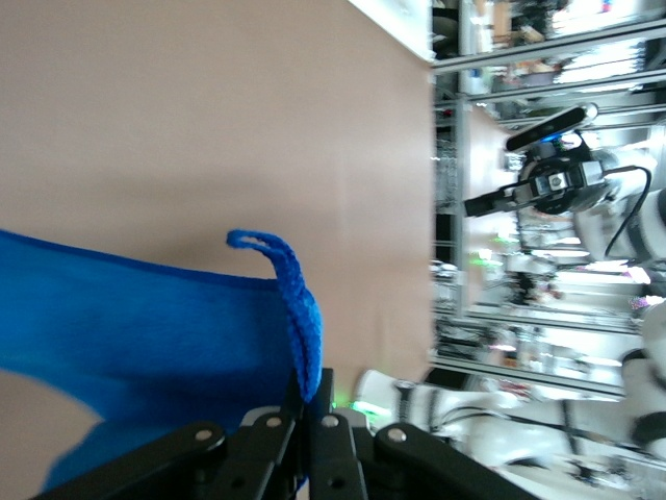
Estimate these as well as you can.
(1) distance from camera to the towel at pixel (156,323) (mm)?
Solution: The towel at pixel (156,323) sits about 191 millimeters away.
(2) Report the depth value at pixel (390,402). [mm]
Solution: The camera is 1022 millimeters from pixel (390,402).
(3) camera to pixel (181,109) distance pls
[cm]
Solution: Pixel (181,109) sits about 53.8 centimeters away.
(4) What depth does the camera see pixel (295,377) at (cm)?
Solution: 15.1 centimeters.
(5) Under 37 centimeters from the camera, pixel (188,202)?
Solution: no
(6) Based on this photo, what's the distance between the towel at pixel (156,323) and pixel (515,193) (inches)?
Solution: Roughly 18.9 inches.
